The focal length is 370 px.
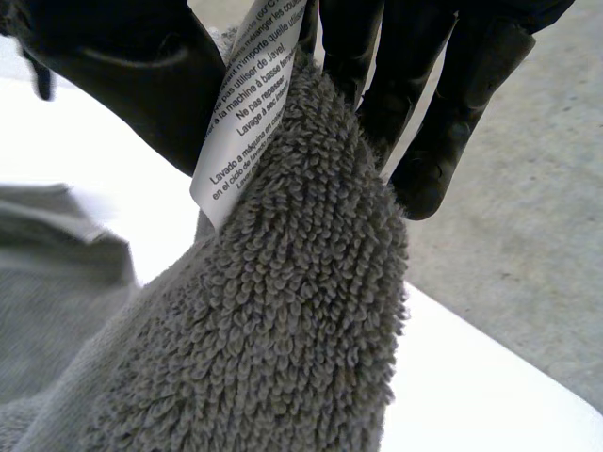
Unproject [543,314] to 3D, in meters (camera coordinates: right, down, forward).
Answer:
(0.400, 0.150, 0.600)

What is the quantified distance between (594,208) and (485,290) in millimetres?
202

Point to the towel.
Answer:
(284,321)

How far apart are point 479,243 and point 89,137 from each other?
2.331 ft

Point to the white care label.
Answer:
(250, 104)

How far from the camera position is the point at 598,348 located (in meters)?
0.572

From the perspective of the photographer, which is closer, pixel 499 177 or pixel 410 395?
pixel 410 395

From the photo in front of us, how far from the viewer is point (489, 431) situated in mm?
418

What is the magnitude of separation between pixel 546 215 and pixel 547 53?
24.2 cm

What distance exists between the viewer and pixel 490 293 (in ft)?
2.077

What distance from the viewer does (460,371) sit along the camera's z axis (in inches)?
19.99

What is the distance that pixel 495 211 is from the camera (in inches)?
23.98

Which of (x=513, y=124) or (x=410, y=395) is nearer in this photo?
(x=410, y=395)

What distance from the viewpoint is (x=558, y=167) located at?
0.558m

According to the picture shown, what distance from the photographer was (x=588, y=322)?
22.52 inches

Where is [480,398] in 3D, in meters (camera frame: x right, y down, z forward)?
(0.232, 0.225, 0.470)

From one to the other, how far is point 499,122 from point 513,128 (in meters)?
0.023

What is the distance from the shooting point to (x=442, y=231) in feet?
2.148
